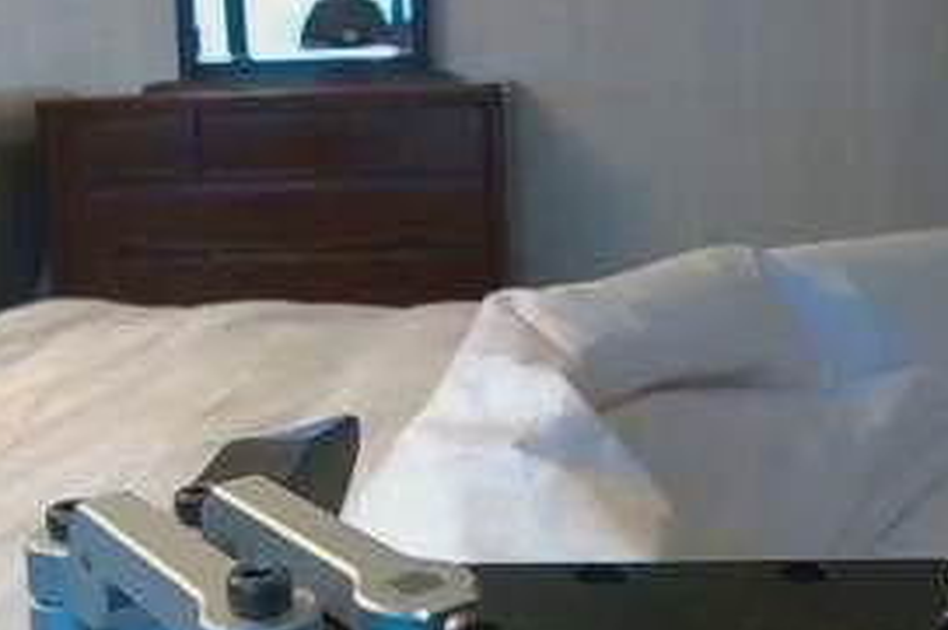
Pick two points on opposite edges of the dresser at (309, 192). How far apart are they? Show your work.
Physical size ≈ 112.5 cm
Edges: (50, 192), (505, 192)
Apparent size = 505 - 50 = 455 px
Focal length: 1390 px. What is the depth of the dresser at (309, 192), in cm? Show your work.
Distance from the camera = focal length * physical size / apparent size = 1390 * 112.5 / 455 = 343.7 cm
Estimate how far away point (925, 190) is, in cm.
385.8
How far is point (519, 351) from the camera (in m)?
0.532
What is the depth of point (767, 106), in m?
3.851
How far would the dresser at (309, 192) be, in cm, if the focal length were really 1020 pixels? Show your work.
Distance from the camera = focal length * physical size / apparent size = 1020 * 112.5 / 455 = 252.2 cm
